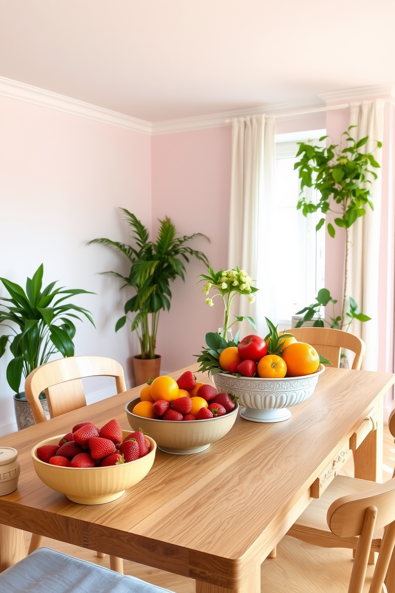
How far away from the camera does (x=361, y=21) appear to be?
110 inches

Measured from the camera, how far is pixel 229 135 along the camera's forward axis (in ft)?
15.6

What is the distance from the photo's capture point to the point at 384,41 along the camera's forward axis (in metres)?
3.07

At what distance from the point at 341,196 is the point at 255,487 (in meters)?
3.05

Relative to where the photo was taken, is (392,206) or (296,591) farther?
(392,206)

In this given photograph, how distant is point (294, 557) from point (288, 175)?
3.41m

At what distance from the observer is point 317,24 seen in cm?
283

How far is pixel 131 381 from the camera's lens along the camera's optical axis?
512 cm

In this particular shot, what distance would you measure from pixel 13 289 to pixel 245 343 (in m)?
2.30

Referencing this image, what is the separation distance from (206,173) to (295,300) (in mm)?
1451

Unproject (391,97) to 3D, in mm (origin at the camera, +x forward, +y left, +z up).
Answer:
(3889, -1435, 1473)

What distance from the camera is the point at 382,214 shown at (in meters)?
4.00

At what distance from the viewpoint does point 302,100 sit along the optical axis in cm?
431

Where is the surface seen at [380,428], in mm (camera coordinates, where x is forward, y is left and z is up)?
(2203, -765, -553)

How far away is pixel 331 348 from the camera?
2746 millimetres

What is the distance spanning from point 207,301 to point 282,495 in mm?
1213

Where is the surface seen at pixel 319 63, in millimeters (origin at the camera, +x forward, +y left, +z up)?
(3420, -794, 1513)

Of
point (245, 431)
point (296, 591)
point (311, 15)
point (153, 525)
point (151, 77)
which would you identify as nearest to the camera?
point (153, 525)

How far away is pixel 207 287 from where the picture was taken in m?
2.21

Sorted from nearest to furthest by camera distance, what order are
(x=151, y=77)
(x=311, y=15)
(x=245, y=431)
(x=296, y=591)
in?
(x=245, y=431) → (x=296, y=591) → (x=311, y=15) → (x=151, y=77)

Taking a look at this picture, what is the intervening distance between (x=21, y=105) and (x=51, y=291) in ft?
4.60

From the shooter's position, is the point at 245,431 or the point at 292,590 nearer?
the point at 245,431

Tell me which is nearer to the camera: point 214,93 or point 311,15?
point 311,15
